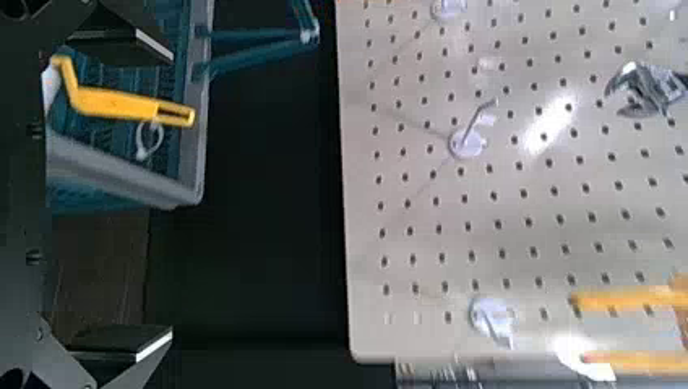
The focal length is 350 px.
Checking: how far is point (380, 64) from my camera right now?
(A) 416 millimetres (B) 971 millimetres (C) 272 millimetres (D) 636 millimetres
A
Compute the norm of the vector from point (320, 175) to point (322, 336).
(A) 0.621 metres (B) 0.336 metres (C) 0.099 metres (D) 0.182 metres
D
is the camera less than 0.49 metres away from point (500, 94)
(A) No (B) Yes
B
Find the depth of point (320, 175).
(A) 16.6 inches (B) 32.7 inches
A
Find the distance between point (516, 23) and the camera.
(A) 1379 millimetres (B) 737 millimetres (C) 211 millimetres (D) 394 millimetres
D
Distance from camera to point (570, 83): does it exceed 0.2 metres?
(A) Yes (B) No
A
